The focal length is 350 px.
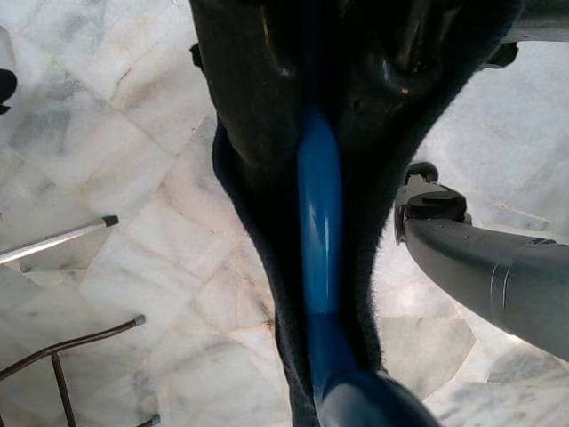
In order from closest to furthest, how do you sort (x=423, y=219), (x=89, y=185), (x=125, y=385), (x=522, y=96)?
1. (x=423, y=219)
2. (x=522, y=96)
3. (x=89, y=185)
4. (x=125, y=385)

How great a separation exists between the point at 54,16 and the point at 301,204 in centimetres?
97.4

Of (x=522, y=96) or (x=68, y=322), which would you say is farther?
(x=68, y=322)

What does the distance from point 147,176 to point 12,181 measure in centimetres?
37.2

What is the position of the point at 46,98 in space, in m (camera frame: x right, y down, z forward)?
(-0.569, -0.287, 0.835)

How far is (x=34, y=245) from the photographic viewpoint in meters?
0.806

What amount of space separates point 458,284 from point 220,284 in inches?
29.12

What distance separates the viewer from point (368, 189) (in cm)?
7.3

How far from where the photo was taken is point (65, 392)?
1.005m

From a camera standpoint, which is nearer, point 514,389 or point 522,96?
point 522,96

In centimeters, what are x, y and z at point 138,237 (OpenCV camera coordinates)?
(-39.1, 5.2, 93.8)

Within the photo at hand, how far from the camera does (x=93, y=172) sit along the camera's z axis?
88.8 cm

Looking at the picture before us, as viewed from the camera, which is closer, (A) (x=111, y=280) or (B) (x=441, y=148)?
(B) (x=441, y=148)

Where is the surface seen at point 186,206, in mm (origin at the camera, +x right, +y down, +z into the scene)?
(-252, -30, 899)

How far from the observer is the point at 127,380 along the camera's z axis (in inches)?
44.02

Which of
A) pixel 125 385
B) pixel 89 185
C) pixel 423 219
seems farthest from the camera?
pixel 125 385

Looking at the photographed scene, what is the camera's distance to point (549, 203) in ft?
2.702

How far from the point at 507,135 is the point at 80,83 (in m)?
0.979

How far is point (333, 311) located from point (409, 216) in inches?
15.81

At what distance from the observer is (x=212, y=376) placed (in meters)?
1.088

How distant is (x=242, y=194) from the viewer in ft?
0.285

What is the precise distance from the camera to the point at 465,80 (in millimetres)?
63

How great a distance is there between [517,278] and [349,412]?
0.259m
